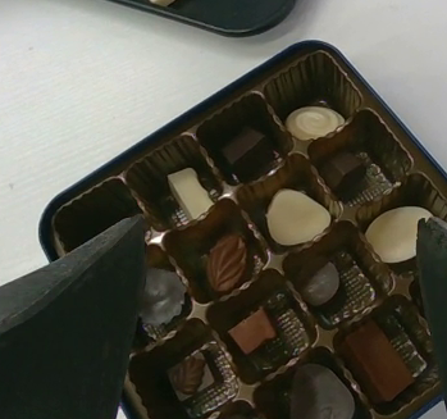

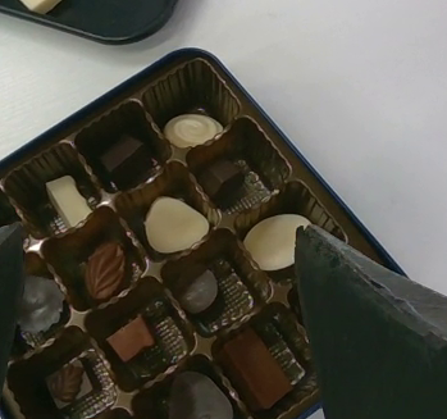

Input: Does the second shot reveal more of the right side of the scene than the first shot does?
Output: yes
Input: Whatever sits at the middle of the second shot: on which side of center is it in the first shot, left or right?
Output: right
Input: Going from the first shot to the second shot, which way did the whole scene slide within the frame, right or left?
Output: left
